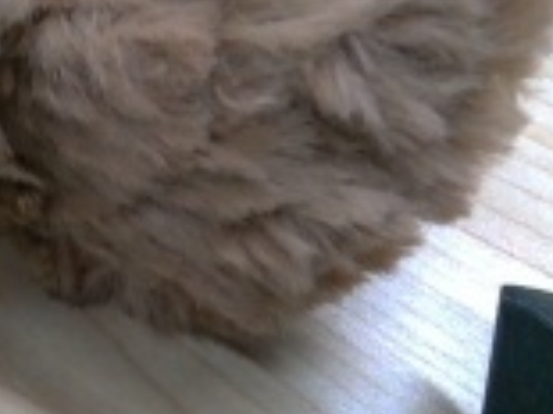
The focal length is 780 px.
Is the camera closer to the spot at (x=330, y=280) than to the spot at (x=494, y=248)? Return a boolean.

true

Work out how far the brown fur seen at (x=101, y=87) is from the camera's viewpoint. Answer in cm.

7.1

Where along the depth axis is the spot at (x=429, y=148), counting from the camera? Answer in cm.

7.9

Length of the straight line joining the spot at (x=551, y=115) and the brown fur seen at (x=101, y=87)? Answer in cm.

9.7

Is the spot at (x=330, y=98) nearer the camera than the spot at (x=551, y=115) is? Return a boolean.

true

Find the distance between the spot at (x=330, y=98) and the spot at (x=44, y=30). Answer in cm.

2.7

